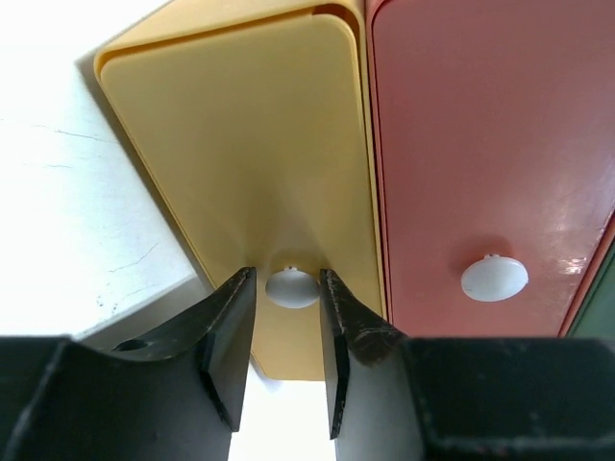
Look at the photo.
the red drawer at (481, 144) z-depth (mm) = 99
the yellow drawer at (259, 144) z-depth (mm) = 105
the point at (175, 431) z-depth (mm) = 64
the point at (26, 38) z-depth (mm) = 87
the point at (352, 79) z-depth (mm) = 89
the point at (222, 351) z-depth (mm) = 89
